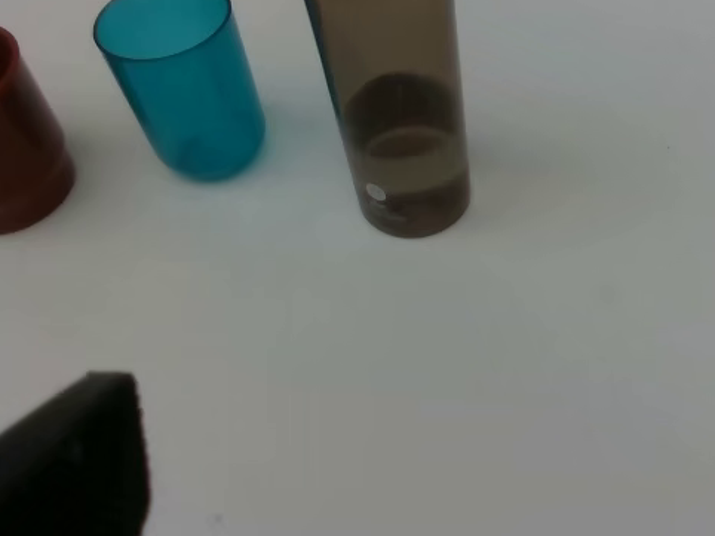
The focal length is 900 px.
Question: Lateral offset, tool tip to the red cup in centimetres? Don't use digits.
Answer: left by twenty-one centimetres

Question: How far should I advance the hand so its fingertips are level with the red cup in centimetres? Don't use digits.
Answer: thirty-three centimetres

